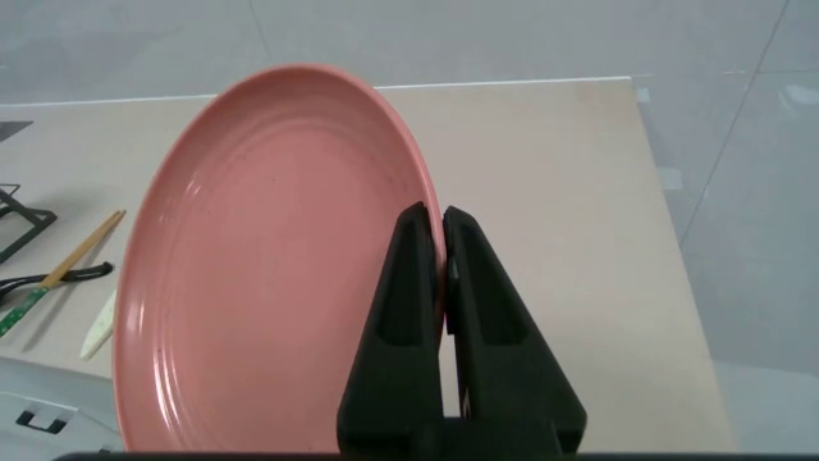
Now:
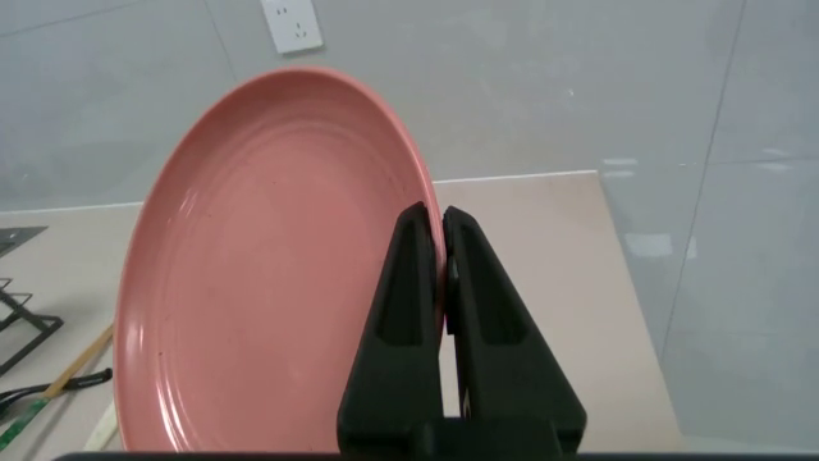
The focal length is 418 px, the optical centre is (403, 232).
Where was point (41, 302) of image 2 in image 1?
[32, 195]
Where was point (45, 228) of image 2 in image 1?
[30, 123]
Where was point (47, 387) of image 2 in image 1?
[45, 278]
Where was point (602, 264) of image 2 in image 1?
[633, 175]
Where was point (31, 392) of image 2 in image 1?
[28, 282]
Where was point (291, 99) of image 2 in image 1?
moved
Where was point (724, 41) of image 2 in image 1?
out of view
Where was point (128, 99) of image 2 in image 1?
out of view
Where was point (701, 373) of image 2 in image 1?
[703, 300]
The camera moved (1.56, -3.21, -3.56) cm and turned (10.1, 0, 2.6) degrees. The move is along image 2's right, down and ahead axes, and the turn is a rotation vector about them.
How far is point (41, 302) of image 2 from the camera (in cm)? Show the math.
Same point in image 1: (32, 195)
Lens distortion: small
Corrected for the turn = (32, 195) rotated by (-10.1, 0, -2.6) degrees = (31, 286)
Shift in y = 286 − 302 = -16 px
Pixels from centre = 286 − 232 = 54 px
Depth = (focal length × move down − pixels from centre × move ahead) ÷ shift = (418 × (-3.21) − 54 × (-3.56)) ÷ (-16) = (-1341.78 − (-192.24)) ÷ (-16) = -1149.54 ÷ (-16) = 71.8 cm
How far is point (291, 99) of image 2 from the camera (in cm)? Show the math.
Same point in image 1: it moved, so can't triangulate
Depth ≈ 15.7 cm
